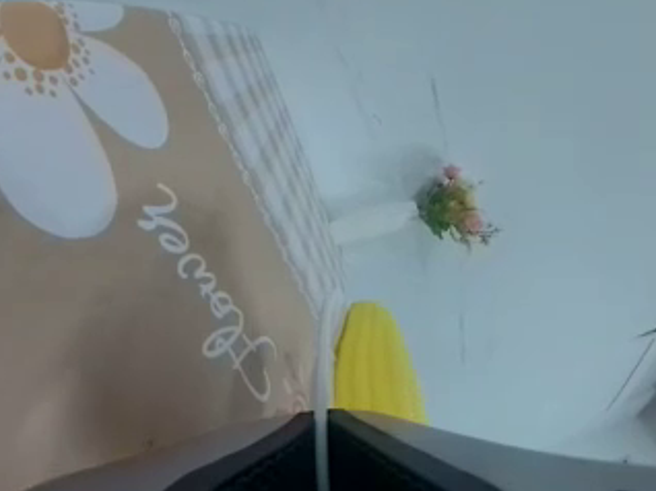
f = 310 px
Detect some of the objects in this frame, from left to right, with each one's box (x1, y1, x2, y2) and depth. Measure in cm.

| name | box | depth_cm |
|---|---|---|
| white vase | [330, 200, 419, 246] | 70.5 |
| pink flower bouquet | [417, 165, 499, 248] | 62.9 |

